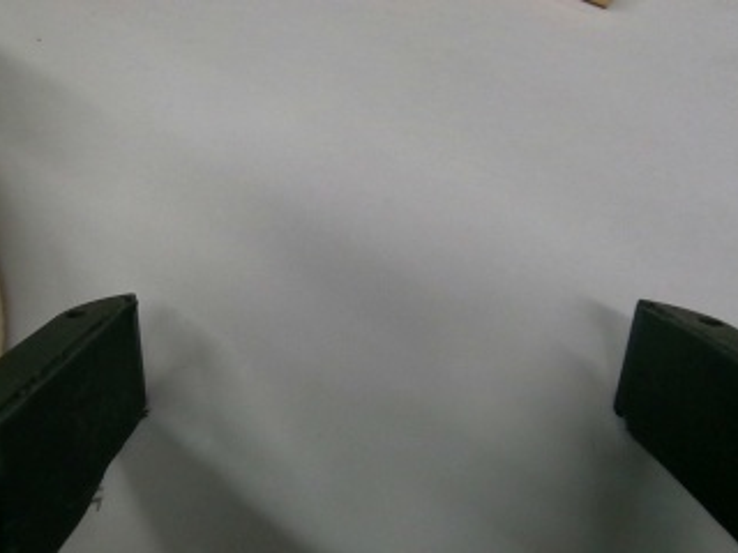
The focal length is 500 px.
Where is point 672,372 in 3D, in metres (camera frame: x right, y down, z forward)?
(0.048, 0.015, 0.084)

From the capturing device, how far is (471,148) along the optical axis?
0.135m

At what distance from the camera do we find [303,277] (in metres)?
0.123

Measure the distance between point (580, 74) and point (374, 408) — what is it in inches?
4.25

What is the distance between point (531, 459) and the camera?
115 millimetres

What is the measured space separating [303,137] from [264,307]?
0.048 m

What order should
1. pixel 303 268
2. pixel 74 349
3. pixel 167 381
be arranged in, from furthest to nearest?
pixel 303 268 > pixel 167 381 > pixel 74 349

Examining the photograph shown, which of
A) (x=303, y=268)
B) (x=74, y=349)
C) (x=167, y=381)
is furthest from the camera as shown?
(x=303, y=268)

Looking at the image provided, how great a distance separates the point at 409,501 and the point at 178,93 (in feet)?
0.398

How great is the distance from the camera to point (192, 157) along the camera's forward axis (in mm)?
130

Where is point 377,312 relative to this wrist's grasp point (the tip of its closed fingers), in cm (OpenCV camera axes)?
(0.2, 0.2, 0.9)

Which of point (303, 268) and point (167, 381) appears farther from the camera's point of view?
point (303, 268)

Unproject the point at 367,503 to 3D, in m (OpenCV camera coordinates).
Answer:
(0.000, 0.050, 0.111)

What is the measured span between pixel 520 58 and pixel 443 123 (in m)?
0.031

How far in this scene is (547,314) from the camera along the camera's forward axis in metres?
0.123

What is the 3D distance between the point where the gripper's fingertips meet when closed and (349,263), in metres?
0.016

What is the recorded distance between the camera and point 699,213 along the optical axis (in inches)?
5.22

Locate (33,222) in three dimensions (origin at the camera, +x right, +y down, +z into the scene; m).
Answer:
(-0.088, -0.014, 0.124)

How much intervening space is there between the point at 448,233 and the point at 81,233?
94 mm

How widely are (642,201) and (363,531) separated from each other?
0.105 meters

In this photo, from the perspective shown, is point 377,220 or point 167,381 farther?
point 377,220

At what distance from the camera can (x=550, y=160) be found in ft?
0.444

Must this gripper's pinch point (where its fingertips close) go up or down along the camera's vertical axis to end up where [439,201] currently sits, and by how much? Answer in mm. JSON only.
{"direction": "up", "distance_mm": 26}

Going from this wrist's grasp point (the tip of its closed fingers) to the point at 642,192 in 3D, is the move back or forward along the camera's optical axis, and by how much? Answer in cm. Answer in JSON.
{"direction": "forward", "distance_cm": 2.1}

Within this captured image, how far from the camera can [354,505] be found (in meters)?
0.111

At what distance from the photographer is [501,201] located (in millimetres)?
131

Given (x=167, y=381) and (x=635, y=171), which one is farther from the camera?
(x=635, y=171)
